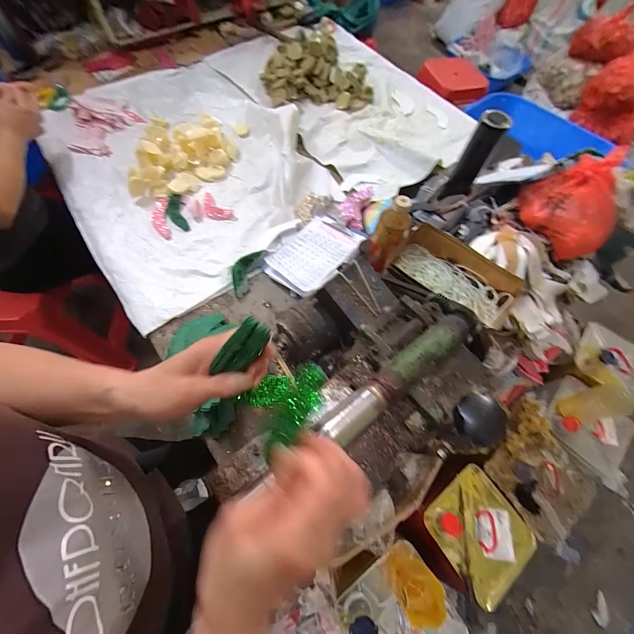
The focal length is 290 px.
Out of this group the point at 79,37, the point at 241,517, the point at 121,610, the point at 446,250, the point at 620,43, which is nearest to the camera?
the point at 241,517

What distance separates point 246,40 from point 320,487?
155.8cm

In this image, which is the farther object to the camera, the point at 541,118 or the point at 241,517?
the point at 541,118

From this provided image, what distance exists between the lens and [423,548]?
0.766 meters

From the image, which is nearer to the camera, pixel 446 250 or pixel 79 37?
pixel 446 250

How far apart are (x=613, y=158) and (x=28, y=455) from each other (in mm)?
1003

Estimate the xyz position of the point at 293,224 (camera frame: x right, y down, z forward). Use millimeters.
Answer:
(-58, -228, 702)

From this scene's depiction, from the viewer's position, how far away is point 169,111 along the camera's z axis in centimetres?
87.3

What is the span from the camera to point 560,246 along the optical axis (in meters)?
0.642

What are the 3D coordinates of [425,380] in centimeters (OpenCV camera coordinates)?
(13.3, 7.7, 35.1)

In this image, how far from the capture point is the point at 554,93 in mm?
1893

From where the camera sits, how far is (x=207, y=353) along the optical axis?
0.785 ft

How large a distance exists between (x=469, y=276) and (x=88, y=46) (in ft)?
4.762

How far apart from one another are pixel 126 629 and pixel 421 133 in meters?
1.188

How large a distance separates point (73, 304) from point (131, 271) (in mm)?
1145

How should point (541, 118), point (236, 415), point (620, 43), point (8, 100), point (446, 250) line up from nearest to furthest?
1. point (236, 415)
2. point (446, 250)
3. point (8, 100)
4. point (541, 118)
5. point (620, 43)

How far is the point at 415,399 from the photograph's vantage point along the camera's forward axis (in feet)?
1.022

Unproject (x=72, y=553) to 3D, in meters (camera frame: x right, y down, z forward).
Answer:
(-0.157, 0.152, 0.183)

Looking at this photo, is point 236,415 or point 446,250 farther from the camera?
point 446,250

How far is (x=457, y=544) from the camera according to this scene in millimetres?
733

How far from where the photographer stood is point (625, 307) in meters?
1.474

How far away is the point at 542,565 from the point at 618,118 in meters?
2.334

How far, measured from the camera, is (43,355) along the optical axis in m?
0.273
